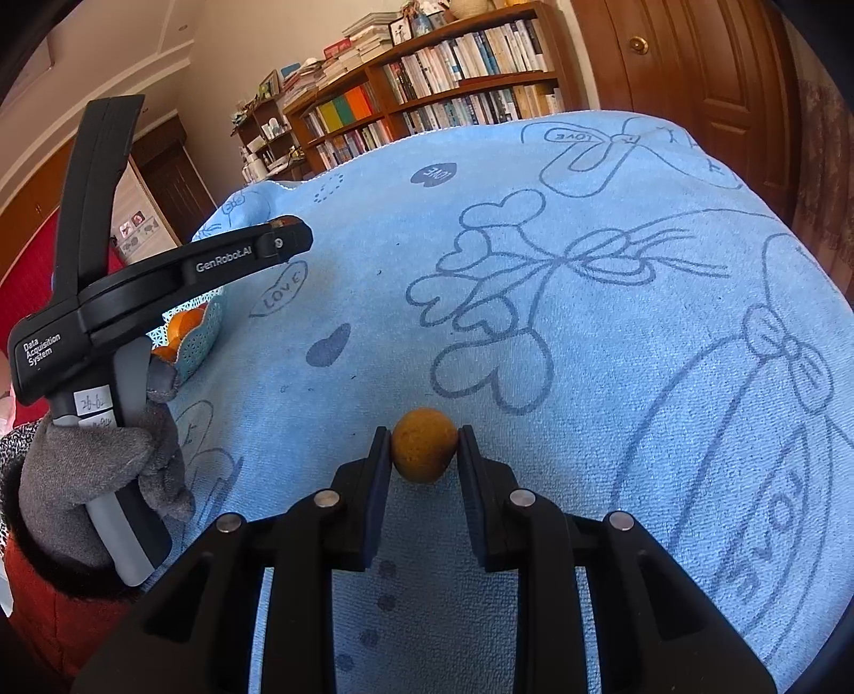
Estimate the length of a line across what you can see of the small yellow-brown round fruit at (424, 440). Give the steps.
Physical size ≈ 2.8 cm
Edge pixels: (422, 483), (426, 407)
Apparent size = √((426 - 422)² + (483 - 407)²) = 76 px
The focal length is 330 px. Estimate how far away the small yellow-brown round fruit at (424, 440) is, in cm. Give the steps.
Depth = focal length × physical size / apparent size = 330 × 2.8 / 76 = 12.2 cm
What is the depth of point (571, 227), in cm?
21.0
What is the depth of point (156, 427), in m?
0.110
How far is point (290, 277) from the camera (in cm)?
31.1
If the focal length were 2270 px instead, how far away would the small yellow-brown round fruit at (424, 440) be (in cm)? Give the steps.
Depth = focal length × physical size / apparent size = 2270 × 2.8 / 76 = 83.6 cm
